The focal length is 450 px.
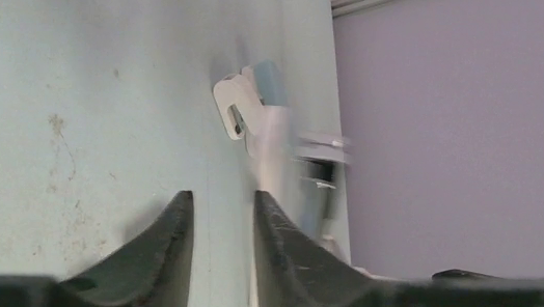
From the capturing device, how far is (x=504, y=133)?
2.592 feet

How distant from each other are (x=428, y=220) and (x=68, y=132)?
681mm

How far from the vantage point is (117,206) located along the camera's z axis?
30.5 cm

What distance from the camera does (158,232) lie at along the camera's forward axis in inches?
4.10

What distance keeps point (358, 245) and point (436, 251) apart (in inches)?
5.23

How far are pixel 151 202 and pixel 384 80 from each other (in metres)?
0.668

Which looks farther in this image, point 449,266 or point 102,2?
point 449,266

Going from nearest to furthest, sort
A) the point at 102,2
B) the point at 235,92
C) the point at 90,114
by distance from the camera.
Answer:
1. the point at 90,114
2. the point at 102,2
3. the point at 235,92

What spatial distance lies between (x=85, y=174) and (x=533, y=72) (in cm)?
77.3

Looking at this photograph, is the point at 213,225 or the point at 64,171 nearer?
the point at 64,171

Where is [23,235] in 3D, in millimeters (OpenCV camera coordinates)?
(-139, 46, 236)

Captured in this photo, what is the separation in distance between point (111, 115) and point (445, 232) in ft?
2.144

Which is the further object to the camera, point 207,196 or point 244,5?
point 244,5

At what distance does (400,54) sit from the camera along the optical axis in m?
0.898

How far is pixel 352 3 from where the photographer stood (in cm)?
93.9

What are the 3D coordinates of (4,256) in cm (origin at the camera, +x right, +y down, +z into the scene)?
(-14.2, 5.5, 22.5)

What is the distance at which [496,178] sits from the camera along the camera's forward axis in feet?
2.554

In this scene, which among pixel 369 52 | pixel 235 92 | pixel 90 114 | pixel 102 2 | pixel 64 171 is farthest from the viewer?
pixel 369 52

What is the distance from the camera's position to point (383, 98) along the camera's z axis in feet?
2.922

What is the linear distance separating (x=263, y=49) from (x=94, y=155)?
1.076 feet

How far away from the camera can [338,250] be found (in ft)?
2.375

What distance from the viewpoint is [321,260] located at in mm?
90

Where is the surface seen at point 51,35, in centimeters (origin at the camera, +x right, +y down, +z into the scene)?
(-14.1, -7.5, 27.1)
